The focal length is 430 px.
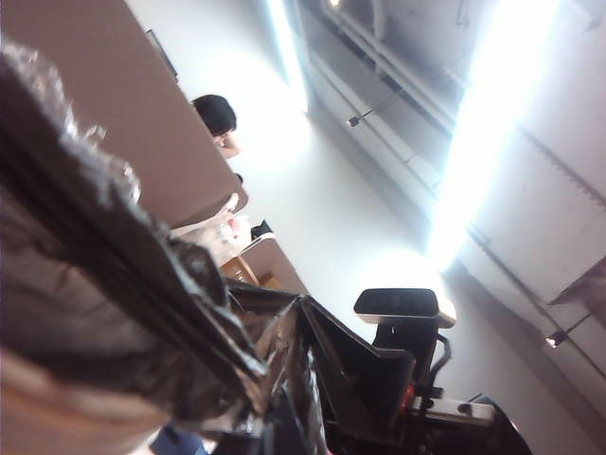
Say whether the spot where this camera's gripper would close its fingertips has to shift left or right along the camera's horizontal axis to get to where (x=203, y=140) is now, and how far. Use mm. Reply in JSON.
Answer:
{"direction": "left", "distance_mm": 193}

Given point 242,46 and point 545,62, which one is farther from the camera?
point 242,46

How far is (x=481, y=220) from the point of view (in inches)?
155.77

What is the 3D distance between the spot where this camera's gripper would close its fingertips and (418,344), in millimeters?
234

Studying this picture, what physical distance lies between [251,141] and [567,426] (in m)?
4.916

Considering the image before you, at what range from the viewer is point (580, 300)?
11.612 feet

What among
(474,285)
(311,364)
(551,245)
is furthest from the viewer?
(474,285)

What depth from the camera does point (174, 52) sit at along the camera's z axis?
527.7 centimetres

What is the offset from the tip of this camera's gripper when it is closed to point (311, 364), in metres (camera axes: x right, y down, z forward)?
(0.010, 0.041, 0.155)

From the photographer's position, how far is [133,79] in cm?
64.3

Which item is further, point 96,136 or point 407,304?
point 96,136

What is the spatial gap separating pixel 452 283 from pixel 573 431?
1.812 metres

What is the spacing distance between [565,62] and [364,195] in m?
3.435

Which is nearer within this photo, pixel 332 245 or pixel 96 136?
pixel 96 136

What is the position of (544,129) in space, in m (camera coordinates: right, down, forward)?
(1.410, -0.599, 2.609)

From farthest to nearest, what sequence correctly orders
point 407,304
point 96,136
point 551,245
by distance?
point 551,245 → point 96,136 → point 407,304

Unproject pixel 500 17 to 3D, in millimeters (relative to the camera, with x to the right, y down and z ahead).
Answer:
(981, -1095, 2241)

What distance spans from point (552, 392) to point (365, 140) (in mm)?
3515

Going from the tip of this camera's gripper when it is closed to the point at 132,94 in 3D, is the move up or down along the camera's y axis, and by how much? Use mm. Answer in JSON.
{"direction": "up", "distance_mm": 243}

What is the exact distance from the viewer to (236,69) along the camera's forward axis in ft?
18.889

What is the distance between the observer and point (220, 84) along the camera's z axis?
562.1 centimetres

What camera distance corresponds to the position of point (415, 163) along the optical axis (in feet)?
15.540

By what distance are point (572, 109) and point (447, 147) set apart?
8.115 feet

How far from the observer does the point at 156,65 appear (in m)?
0.647

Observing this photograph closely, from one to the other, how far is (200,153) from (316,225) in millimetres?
4539

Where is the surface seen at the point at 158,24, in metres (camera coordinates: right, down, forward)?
(-1.826, -2.449, 5.177)

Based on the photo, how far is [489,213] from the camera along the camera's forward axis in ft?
12.369
